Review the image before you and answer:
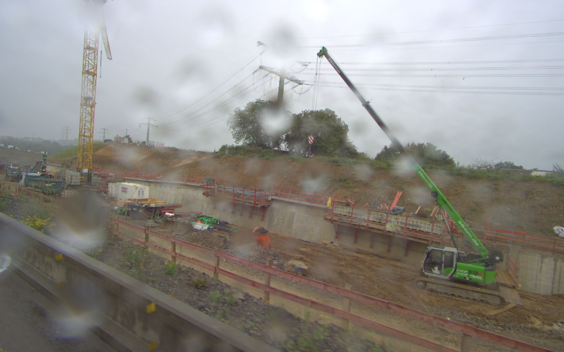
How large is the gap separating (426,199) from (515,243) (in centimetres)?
910

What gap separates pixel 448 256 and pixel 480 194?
56.5 ft

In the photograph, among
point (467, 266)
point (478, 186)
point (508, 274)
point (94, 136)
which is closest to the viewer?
point (467, 266)

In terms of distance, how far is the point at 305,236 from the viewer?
1340 inches

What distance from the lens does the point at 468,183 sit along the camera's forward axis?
33353mm

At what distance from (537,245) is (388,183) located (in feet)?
52.4

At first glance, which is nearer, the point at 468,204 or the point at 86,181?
the point at 468,204

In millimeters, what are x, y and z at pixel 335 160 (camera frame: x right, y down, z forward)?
(8289, -3540, 46180)

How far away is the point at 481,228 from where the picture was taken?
2664cm

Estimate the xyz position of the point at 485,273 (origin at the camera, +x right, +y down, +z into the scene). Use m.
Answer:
(11.86, 5.09, 16.99)

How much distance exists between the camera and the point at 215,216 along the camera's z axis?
43.3 meters

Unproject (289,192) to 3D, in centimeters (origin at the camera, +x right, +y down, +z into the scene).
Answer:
(86, 120, 4001)

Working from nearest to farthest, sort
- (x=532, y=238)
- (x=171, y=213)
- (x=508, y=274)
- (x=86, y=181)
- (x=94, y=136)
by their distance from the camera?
(x=508, y=274) → (x=532, y=238) → (x=171, y=213) → (x=94, y=136) → (x=86, y=181)

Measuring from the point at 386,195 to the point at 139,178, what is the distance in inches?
1859

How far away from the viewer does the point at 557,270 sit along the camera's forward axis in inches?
865

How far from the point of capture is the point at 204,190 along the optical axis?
151 feet

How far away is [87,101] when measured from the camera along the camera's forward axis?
4853cm

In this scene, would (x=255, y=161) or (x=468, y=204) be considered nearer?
(x=468, y=204)

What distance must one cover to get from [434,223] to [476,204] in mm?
9244

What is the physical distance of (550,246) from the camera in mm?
22832

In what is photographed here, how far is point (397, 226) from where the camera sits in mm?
26435

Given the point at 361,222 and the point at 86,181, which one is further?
the point at 86,181

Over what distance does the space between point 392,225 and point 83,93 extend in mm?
50293
